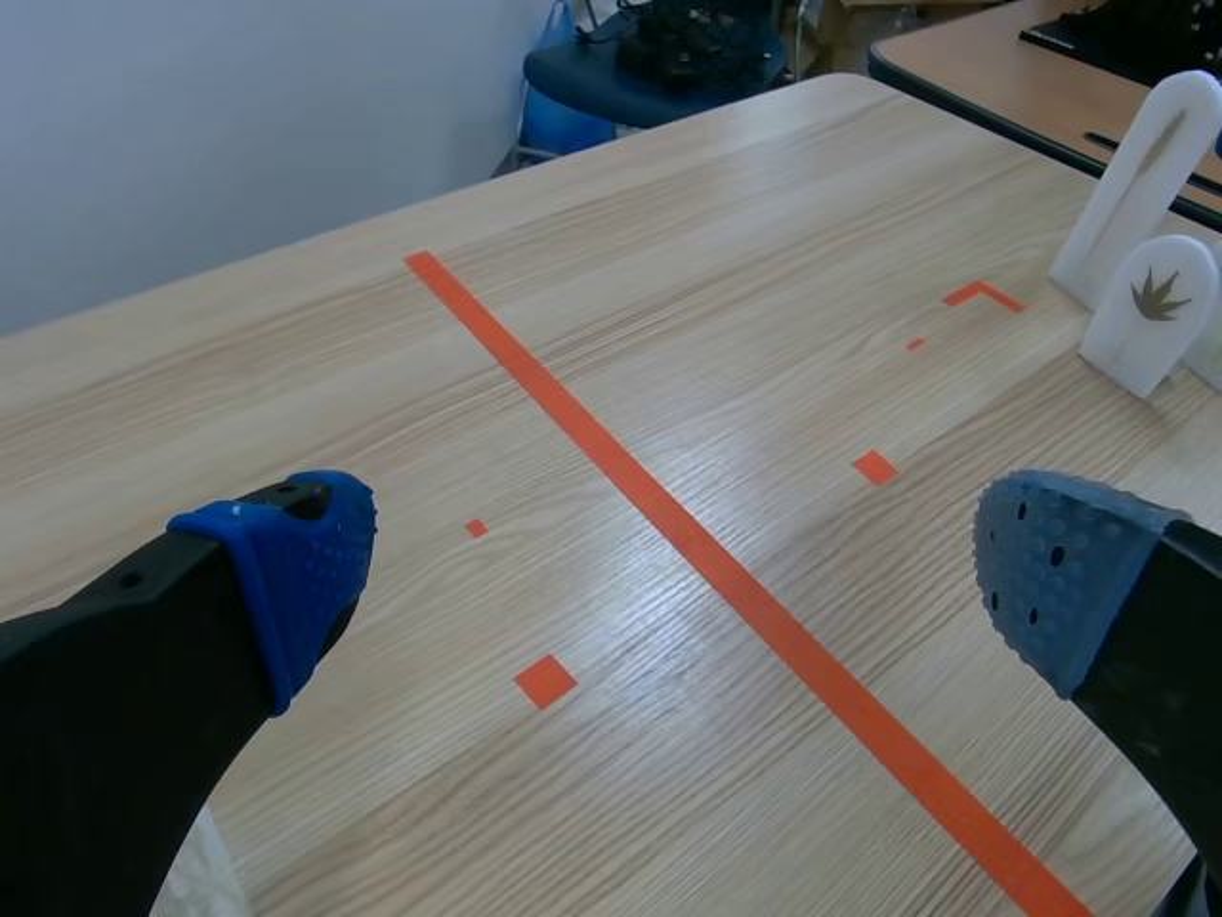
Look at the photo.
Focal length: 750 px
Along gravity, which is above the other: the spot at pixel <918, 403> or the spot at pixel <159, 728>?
the spot at pixel <159, 728>
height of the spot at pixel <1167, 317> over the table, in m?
~0.05 meters
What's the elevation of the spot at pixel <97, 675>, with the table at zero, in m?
~0.24 meters
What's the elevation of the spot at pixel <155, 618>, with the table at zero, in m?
~0.24 meters
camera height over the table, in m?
~0.31 meters
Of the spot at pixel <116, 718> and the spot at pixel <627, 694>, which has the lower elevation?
the spot at pixel <627, 694>
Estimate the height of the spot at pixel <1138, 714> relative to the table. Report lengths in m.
~0.23 meters
